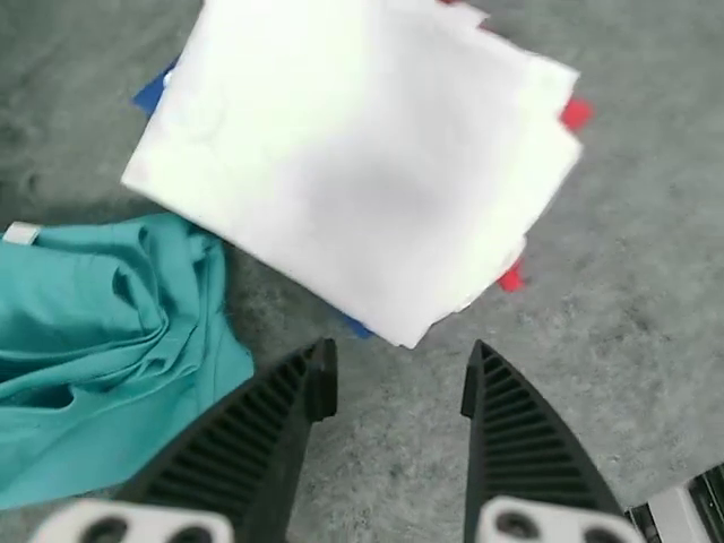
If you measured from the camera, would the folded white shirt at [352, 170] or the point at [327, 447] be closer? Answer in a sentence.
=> Between the folded white shirt at [352, 170] and the point at [327, 447], the one closer to the camera is the folded white shirt at [352, 170].
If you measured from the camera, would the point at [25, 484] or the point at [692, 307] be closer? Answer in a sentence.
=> Between the point at [25, 484] and the point at [692, 307], the one closer to the camera is the point at [25, 484].
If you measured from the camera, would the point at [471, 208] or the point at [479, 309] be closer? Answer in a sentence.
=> Between the point at [471, 208] and the point at [479, 309], the one closer to the camera is the point at [471, 208].
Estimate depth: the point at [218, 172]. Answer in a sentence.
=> The camera sees the point at [218, 172] at a depth of 22.8 centimetres.
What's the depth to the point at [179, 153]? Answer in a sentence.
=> From where the picture was taken, the point at [179, 153] is about 22.8 centimetres away.
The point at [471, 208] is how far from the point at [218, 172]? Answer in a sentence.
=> The real-world distance between the point at [218, 172] and the point at [471, 208] is approximately 11.3 centimetres.
